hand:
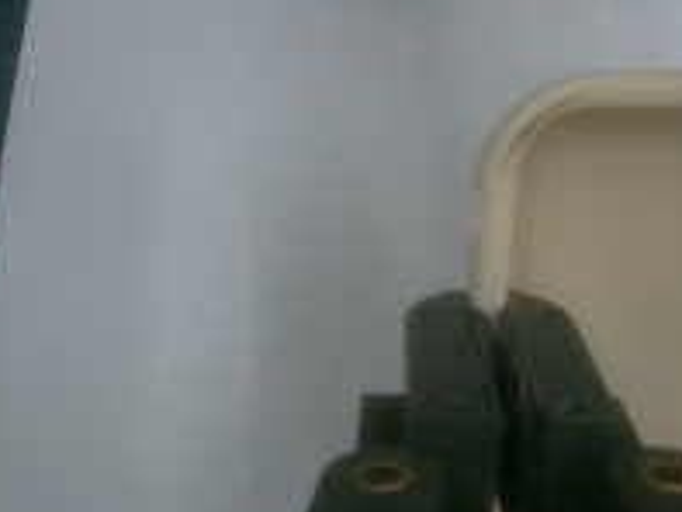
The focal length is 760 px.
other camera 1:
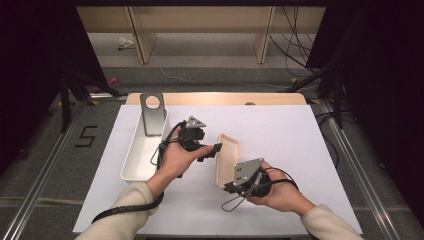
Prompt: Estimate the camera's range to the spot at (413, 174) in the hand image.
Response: 21.1 cm.

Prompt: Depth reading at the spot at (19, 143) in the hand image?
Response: 21.1 cm.

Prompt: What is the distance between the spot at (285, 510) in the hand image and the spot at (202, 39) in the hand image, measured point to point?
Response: 13.7 cm.

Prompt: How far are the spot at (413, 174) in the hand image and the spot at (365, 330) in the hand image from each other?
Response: 4.9 cm.

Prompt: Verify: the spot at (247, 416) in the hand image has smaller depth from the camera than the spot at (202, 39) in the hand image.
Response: Yep.

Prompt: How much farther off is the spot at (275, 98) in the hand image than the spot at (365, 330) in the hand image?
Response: 3.0 cm.

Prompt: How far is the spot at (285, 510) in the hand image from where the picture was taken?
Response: 17.1 cm.

